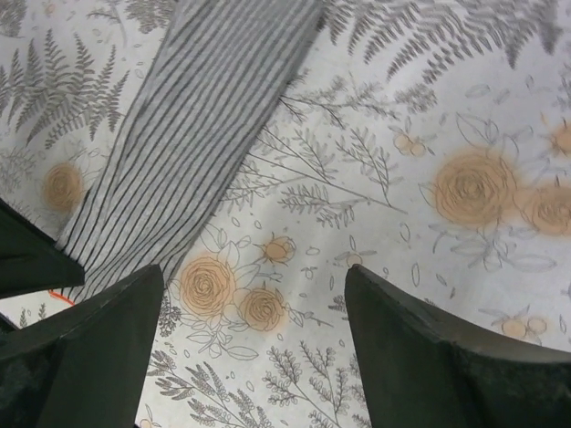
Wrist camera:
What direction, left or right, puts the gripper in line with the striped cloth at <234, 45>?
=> Left, I think.
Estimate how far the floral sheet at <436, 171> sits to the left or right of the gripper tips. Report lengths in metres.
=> Around 0.106 m right.
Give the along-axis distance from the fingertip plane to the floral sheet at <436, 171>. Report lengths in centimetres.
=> Approx. 8.7 cm.
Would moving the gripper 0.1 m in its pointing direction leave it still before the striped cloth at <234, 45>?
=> yes
